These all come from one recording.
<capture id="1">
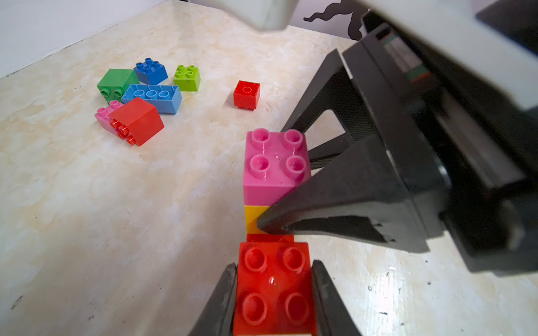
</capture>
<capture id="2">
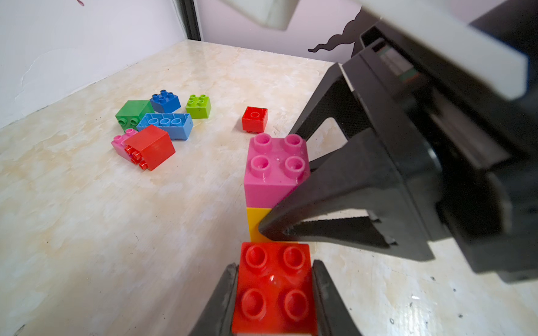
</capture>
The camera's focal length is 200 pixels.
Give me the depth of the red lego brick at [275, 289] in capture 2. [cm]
8.4

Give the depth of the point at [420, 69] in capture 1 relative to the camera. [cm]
6.7

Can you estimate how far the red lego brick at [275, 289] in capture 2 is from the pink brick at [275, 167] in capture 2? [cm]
4.9

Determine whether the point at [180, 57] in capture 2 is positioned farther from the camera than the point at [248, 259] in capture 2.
yes

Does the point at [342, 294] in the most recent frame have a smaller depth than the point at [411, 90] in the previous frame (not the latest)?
no

